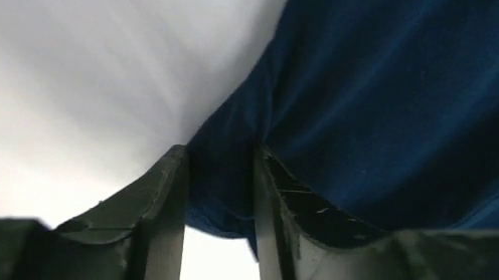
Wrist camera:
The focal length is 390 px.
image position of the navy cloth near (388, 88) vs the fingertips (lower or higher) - higher
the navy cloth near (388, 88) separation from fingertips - 6.4 centimeters
